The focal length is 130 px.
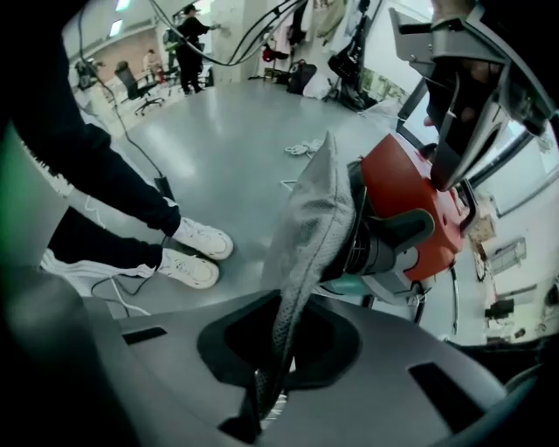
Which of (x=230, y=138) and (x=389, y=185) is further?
(x=230, y=138)

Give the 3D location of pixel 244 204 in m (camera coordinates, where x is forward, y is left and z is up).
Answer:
(0.521, 0.156, 0.082)

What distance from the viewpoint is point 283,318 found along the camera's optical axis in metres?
0.079

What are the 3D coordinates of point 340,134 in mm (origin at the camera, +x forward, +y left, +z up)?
(890, -455, 722)

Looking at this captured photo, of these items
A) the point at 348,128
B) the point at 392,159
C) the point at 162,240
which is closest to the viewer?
the point at 392,159

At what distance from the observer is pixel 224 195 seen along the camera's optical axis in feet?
1.721

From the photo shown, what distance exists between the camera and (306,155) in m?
0.698

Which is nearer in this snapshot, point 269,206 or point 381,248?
point 381,248

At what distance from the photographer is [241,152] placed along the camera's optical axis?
639mm

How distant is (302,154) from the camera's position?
27.46 inches

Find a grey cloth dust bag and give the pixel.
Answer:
[310,235]

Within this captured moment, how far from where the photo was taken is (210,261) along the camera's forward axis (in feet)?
1.351

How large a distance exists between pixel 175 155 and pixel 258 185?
1.788 ft

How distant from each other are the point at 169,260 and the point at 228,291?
0.206 meters

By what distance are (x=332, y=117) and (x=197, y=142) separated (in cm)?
118.4

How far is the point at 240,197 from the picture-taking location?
53.2cm

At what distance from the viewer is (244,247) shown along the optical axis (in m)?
0.457

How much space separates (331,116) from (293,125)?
0.544 metres
